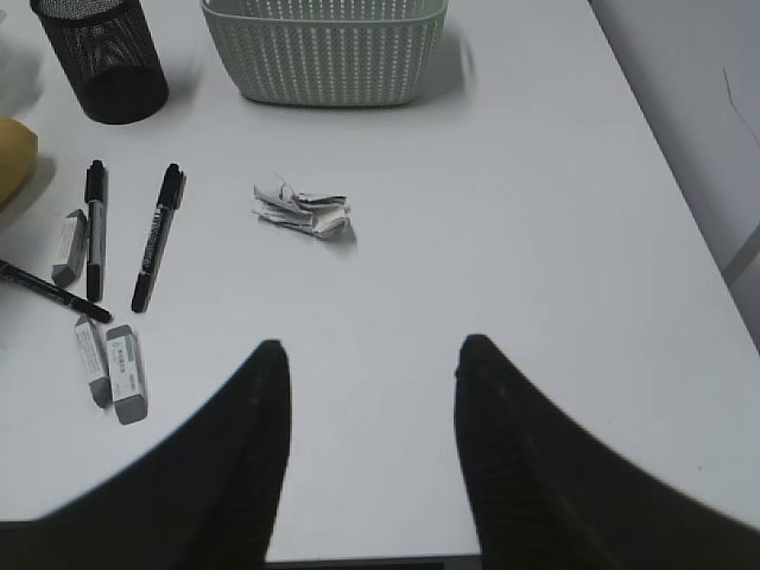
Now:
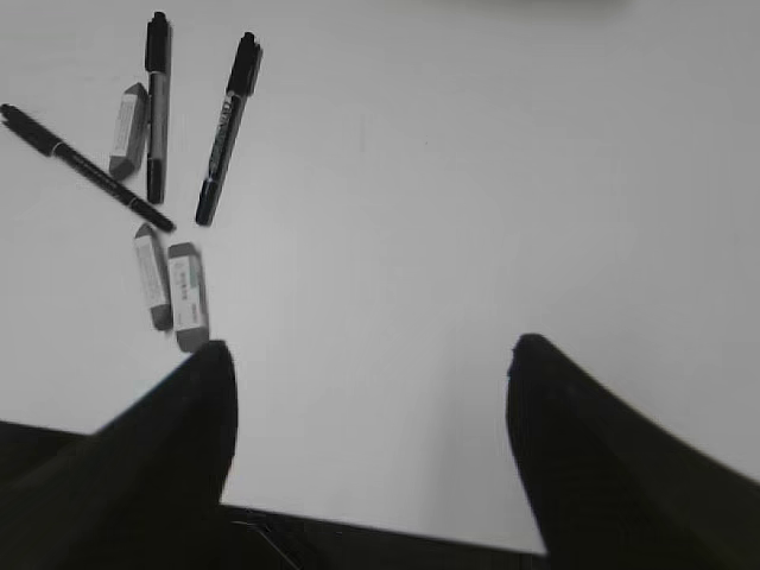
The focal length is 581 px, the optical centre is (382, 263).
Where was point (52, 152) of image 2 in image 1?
[1, 273]
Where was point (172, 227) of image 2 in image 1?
[110, 318]
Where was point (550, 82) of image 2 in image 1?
[425, 166]
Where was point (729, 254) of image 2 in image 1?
[597, 265]
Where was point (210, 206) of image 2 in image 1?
[145, 293]
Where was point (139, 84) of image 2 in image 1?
[79, 210]
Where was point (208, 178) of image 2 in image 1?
[142, 272]
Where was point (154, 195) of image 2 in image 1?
[93, 294]
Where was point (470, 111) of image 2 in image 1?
[365, 194]
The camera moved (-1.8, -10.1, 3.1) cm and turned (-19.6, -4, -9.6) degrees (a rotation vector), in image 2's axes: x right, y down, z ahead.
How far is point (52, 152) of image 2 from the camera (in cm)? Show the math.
In image 1: (1, 273)
Lens distortion: small
Corrected for the turn = (1, 273) rotated by (19.6, 4, 9.6) degrees = (52, 8)
Parallax in y = 8 - 152 = -144 px
Pixels from centre = 8 - 263 = -255 px
Depth = (focal length * move down - pixels from centre * move ahead) / parallax = (581 * (-10.1) - (-255) * 3.1) / (-144) = (-5868.1 - (-790.5)) / (-144) = -5077.6 / (-144) = 35.3 cm
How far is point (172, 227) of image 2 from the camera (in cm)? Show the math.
In image 1: (110, 318)
Lens distortion: small
Corrected for the turn = (110, 318) rotated by (19.6, 4, 9.6) degrees = (160, 74)
Parallax in y = 74 - 227 = -153 px
Pixels from centre = 74 - 263 = -189 px
Depth = (focal length * move down - pixels from centre * move ahead) / parallax = (581 * (-10.1) - (-189) * 3.1) / (-153) = (-5868.1 - (-585.9)) / (-153) = -5282.2 / (-153) = 34.5 cm
